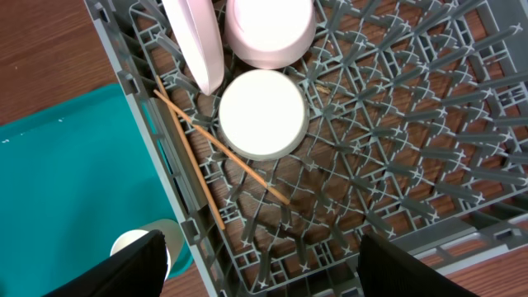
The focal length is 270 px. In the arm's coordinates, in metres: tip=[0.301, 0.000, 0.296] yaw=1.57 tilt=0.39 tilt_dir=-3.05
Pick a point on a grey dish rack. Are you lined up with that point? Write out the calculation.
Grey dish rack: pixel (393, 45)
Spot straight below the gripper: (270, 164)
Offset right in the picture ≈ 0.169 m
Offset up in the picture ≈ 0.168 m
Picture right, in the arm's axes = (cos(yaw), sin(yaw)) = (cos(1.57), sin(1.57)) = (0.001, 1.000)
Picture up, in the arm's axes = (-sin(yaw), cos(yaw)) = (-1.000, 0.001)
Move = offset right * picture right + offset up * picture up = 0.169 * (0.001, 1.000) + 0.168 * (-1.000, 0.001) = (-0.168, 0.169) m
Goal = tip + move = (0.301, 0.000) + (-0.168, 0.169) = (0.133, 0.169) m
Distance to move = sqrt((-0.168)^2 + 0.169^2) = 0.238 m
Lined up (within 0.02 m)? 0.238 >= 0.02, so no
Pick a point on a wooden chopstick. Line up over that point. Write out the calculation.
Wooden chopstick: pixel (274, 190)
Spot straight below the gripper: (270, 164)
Offset right in the picture ≈ 0.006 m
Offset up in the picture ≈ -0.034 m
Picture right, in the arm's axes = (cos(yaw), sin(yaw)) = (cos(1.57), sin(1.57)) = (0.001, 1.000)
Picture up, in the arm's axes = (-sin(yaw), cos(yaw)) = (-1.000, 0.001)
Move = offset right * picture right + offset up * picture up = 0.006 * (0.001, 1.000) + (-0.034) * (-1.000, 0.001) = (0.034, 0.006) m
Goal = tip + move = (0.301, 0.000) + (0.034, 0.006) = (0.335, 0.006) m
Distance to move = sqrt(0.034^2 + 0.006^2) = 0.035 m
Lined up before moving (within 0.02 m)? 0.035 >= 0.02, so no
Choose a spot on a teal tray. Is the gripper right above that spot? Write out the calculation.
Teal tray: pixel (83, 193)
Spot straight below the gripper: (270, 164)
Offset right in the picture ≈ -0.292 m
Offset up in the picture ≈ -0.052 m
Picture right, in the arm's axes = (cos(yaw), sin(yaw)) = (cos(1.57), sin(1.57)) = (0.001, 1.000)
Picture up, in the arm's axes = (-sin(yaw), cos(yaw)) = (-1.000, 0.001)
Move = offset right * picture right + offset up * picture up = -0.292 * (0.001, 1.000) + (-0.052) * (-1.000, 0.001) = (0.052, -0.292) m
Goal = tip + move = (0.301, 0.000) + (0.052, -0.292) = (0.353, -0.292) m
Distance to move = sqrt(0.052^2 + (-0.292)^2) = 0.297 m
Lined up (within 0.02 m)? 0.297 >= 0.02, so no
